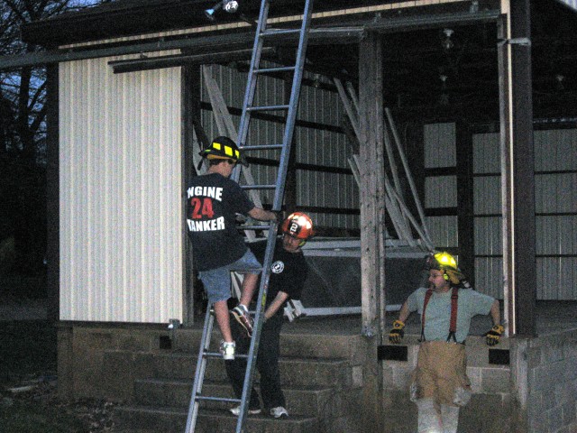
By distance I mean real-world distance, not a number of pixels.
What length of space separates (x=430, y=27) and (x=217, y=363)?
390cm

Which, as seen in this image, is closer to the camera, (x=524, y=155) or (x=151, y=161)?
(x=524, y=155)

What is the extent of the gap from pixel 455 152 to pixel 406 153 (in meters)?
0.78

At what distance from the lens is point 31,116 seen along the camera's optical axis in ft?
112

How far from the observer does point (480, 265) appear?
54.6 feet

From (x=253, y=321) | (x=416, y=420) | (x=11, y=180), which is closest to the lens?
(x=253, y=321)

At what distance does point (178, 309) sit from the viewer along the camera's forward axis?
11.7 meters

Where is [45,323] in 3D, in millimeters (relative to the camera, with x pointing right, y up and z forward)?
(-5037, -2215, 22094)

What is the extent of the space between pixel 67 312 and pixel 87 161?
1.80m

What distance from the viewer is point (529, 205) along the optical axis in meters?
9.95

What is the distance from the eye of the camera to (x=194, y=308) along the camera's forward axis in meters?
12.4

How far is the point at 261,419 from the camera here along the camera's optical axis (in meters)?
9.34

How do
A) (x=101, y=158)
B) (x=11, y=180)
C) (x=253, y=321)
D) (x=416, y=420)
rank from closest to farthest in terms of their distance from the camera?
(x=253, y=321) < (x=416, y=420) < (x=101, y=158) < (x=11, y=180)

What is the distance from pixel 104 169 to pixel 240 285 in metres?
2.09

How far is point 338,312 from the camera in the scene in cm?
1319

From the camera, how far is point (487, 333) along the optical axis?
9.97m

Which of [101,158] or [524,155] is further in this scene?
[101,158]

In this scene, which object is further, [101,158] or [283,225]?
[101,158]

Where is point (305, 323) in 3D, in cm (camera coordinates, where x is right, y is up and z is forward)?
(19, -123, 1224)

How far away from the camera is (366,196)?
10711 millimetres

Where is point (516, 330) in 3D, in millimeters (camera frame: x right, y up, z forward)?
(2134, -1069, 9992)

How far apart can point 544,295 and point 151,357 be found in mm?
7269

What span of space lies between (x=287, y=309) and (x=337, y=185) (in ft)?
11.6
